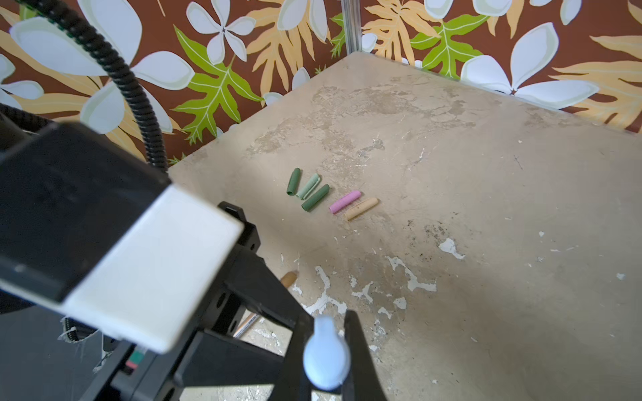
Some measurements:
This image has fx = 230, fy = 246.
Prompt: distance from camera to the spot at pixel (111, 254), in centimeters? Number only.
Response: 4.5

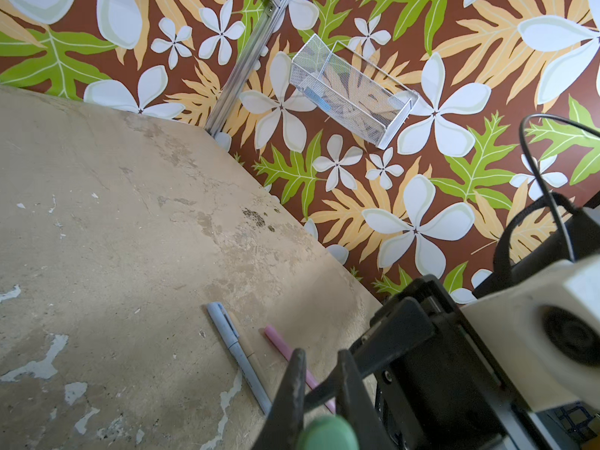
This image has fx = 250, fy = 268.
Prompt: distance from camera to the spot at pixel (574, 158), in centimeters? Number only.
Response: 49.5

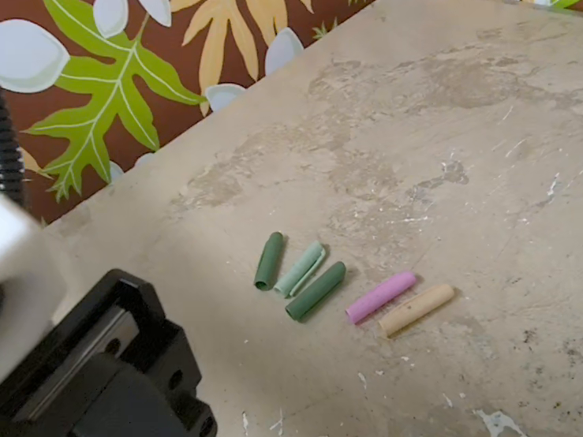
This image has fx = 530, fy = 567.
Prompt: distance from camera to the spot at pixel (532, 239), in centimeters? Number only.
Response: 40.4

